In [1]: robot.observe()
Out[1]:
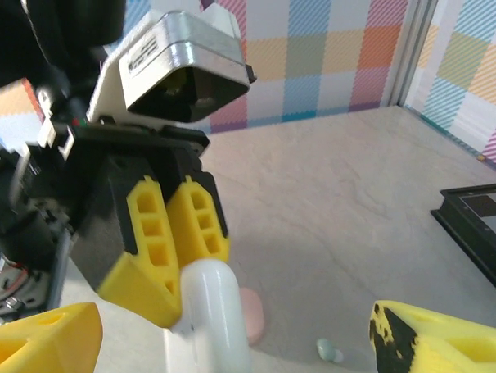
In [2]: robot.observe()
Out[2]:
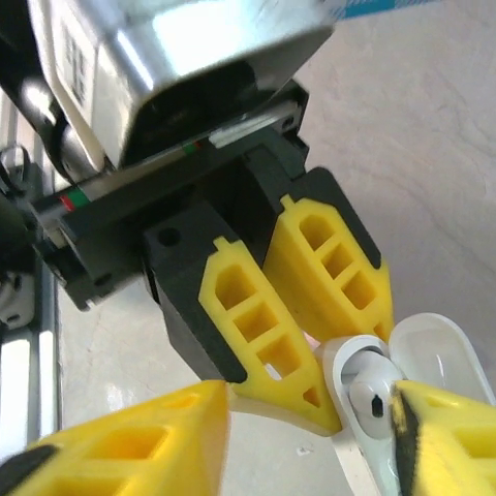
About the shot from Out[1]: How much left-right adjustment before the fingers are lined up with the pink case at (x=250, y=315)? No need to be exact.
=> 2 cm to the right
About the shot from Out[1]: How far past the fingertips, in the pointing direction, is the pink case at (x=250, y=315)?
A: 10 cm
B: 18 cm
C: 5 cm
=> B
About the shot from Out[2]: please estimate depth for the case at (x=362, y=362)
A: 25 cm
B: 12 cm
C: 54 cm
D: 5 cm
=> B
